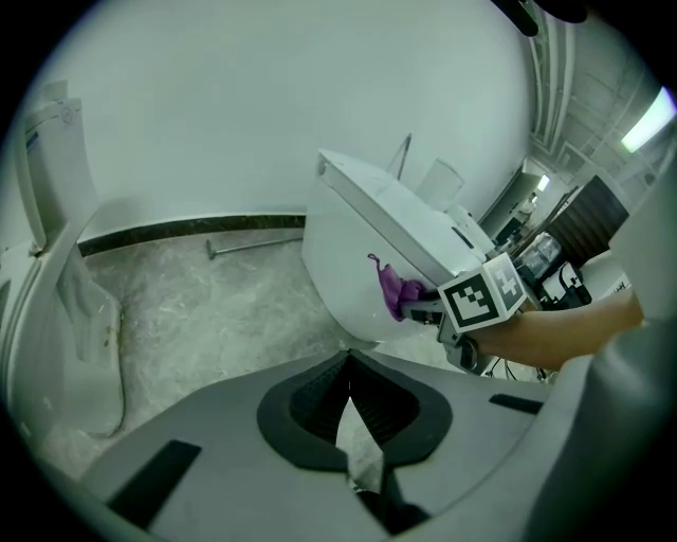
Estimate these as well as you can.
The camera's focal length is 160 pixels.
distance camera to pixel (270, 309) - 584 millimeters
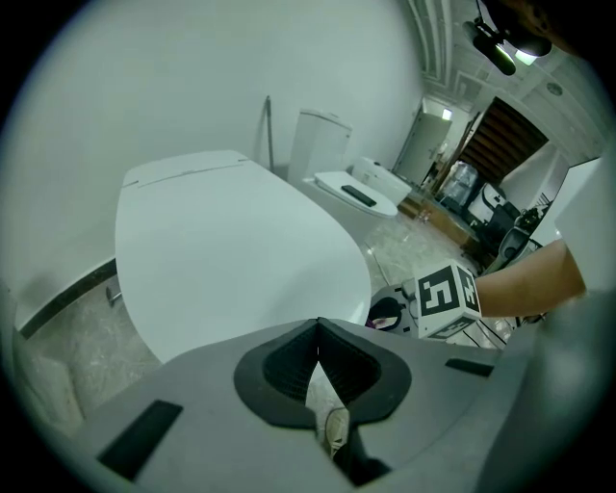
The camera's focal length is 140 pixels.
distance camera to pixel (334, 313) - 169 millimeters
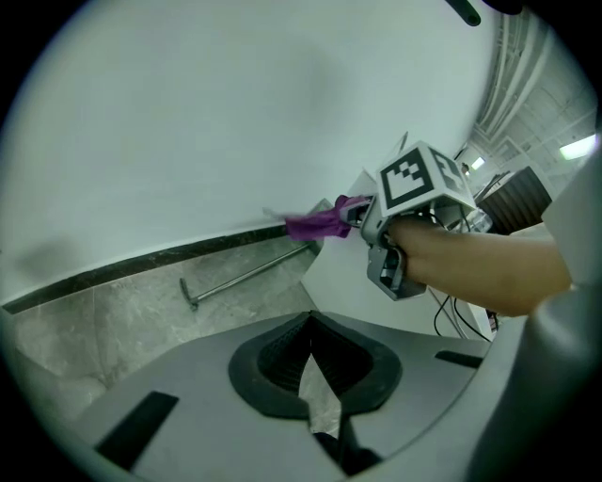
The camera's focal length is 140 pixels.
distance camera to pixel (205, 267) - 487 millimeters
